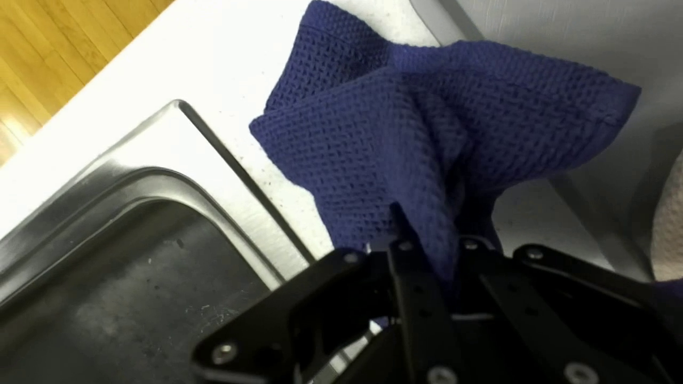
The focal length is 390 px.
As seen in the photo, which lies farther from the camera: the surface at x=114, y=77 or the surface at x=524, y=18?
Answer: surface at x=114, y=77
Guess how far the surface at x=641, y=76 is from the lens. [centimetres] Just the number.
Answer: 20.8
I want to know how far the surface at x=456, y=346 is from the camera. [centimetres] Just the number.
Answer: 7.7
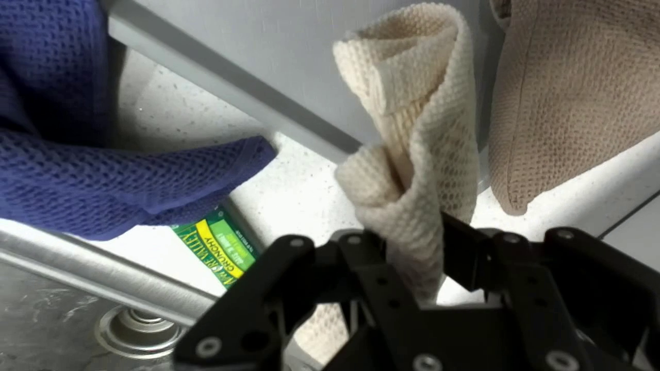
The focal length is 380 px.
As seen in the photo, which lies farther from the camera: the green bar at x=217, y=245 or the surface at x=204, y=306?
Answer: surface at x=204, y=306
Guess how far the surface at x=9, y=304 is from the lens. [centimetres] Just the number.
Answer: 45.3
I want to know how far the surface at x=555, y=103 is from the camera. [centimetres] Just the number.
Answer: 26.0
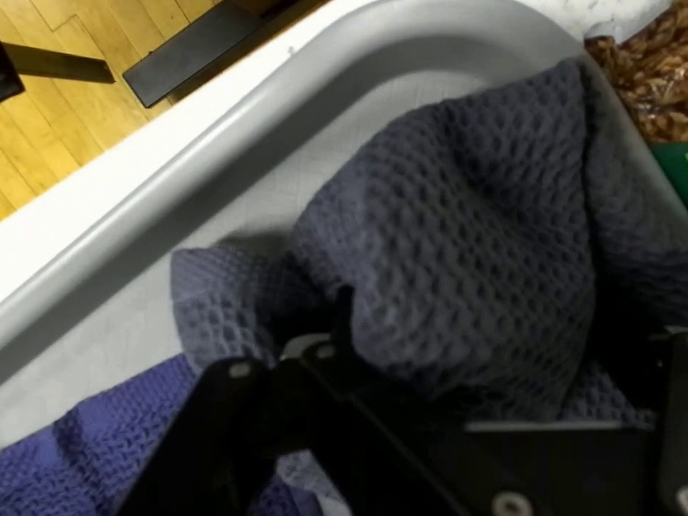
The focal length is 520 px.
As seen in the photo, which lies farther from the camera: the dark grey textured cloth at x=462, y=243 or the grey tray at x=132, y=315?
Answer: grey tray
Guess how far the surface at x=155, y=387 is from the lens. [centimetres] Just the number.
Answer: 19.5
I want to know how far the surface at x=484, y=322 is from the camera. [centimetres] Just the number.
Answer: 10.8
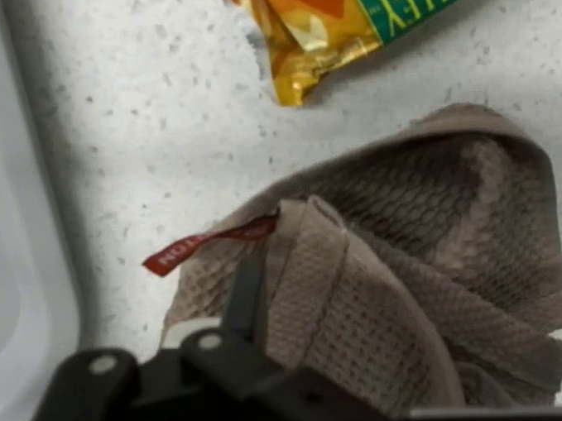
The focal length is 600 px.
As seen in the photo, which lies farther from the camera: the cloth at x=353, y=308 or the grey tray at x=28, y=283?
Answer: grey tray
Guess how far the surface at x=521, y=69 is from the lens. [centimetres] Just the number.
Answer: 19.7
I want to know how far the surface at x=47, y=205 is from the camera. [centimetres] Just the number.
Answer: 17.9
